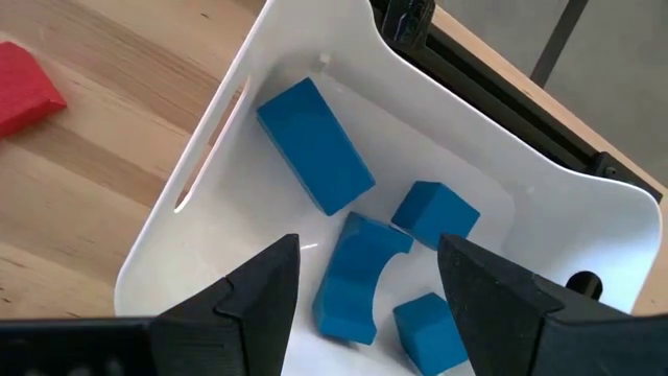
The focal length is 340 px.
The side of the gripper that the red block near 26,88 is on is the left.
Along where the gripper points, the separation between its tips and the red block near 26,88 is 6 cm.
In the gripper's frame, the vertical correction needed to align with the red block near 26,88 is 5 cm up.
